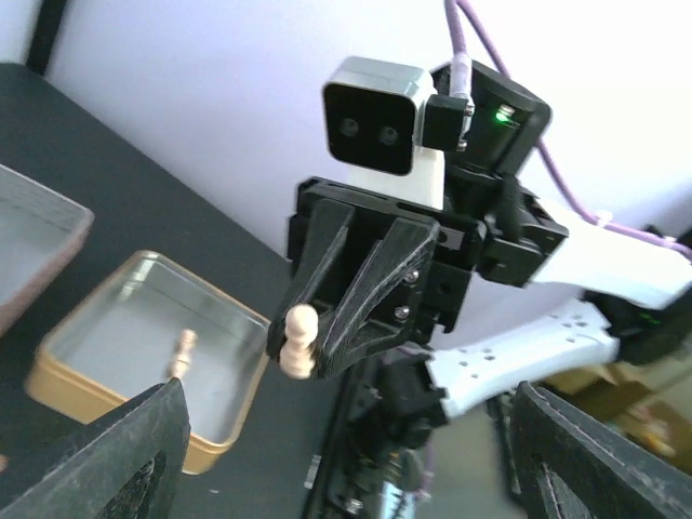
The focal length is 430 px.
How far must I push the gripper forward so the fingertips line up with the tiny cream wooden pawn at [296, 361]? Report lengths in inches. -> 2.0
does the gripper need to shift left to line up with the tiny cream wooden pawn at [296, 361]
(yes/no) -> yes
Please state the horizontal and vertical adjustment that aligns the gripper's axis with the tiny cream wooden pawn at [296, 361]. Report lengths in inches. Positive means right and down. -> (-0.8, 1.1)
